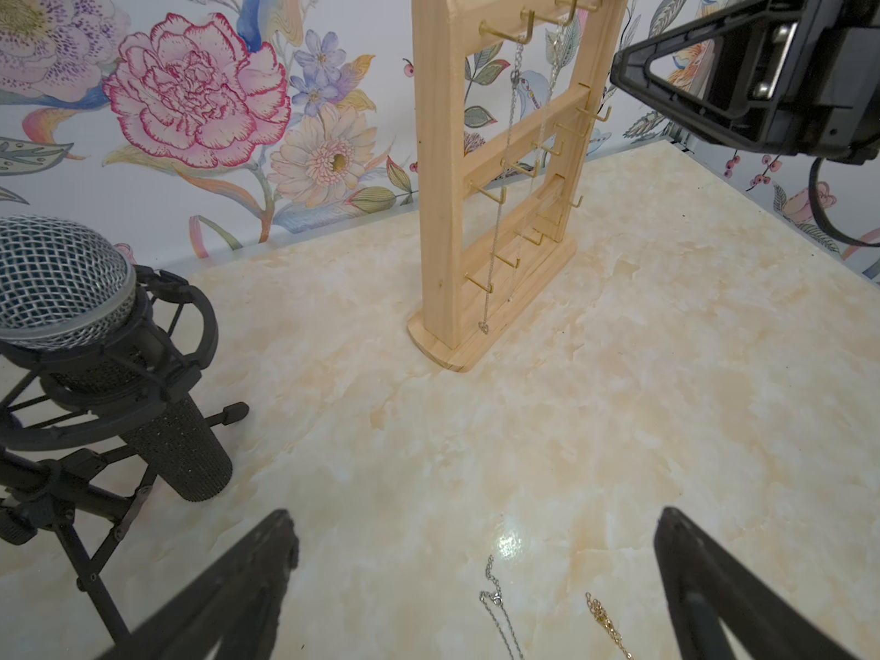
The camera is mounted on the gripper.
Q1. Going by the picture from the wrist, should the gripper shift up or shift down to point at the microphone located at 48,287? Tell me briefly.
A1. Up, in the image.

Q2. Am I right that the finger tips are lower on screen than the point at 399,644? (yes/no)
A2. No.

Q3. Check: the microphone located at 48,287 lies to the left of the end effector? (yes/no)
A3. yes

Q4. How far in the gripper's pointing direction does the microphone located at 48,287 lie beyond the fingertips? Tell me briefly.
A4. 3 inches.

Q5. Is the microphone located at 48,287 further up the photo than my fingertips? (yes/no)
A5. Yes.

